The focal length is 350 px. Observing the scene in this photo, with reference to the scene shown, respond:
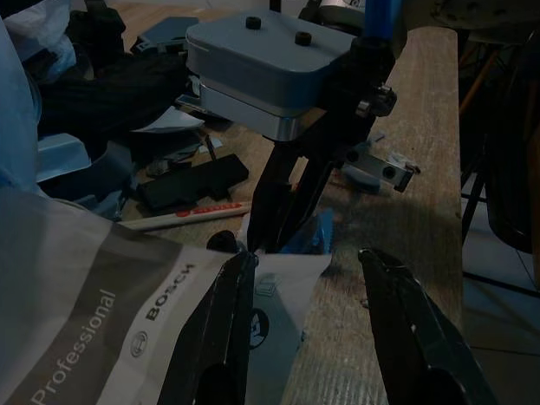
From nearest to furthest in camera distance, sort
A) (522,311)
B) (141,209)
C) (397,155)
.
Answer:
1. (141,209)
2. (397,155)
3. (522,311)

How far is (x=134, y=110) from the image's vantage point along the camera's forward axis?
28.1cm

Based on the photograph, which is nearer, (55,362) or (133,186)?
(55,362)

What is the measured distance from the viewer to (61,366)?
0.488ft

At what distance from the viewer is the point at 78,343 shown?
0.505 feet

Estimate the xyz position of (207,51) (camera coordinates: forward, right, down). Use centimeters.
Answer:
(13.4, -2.4, -5.7)

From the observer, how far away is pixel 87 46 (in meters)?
0.38

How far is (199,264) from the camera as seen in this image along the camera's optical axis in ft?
0.53

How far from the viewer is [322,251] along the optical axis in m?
0.22

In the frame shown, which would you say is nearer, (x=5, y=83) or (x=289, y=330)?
(x=289, y=330)

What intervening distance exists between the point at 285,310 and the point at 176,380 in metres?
0.06

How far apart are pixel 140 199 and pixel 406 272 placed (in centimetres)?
20.8

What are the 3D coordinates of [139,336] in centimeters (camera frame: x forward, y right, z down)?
(14.8, -5.5, 5.6)

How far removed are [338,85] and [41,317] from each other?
0.17 m

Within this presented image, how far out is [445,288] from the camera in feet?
0.70

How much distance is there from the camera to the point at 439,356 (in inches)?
2.58

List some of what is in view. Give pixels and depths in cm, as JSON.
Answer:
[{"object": "blue scrap", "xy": [315, 233], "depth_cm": 22.6}, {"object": "Bosch leaflet", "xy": [121, 324], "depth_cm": 15.4}]

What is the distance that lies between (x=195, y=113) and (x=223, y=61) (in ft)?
0.72
